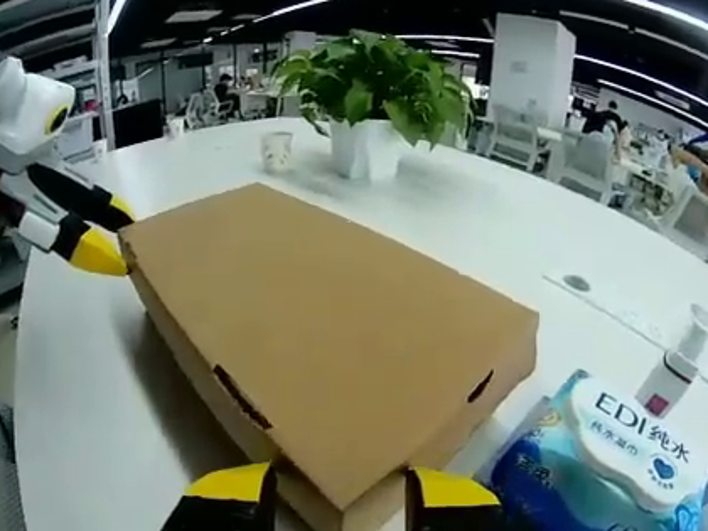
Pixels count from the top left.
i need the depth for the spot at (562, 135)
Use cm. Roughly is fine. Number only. 230
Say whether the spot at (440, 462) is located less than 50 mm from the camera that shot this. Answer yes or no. no
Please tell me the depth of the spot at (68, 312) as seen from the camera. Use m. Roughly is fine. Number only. 0.29
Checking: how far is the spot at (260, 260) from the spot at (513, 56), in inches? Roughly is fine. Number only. 233
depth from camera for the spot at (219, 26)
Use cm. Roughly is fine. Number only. 520
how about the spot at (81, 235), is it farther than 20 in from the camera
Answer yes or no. no
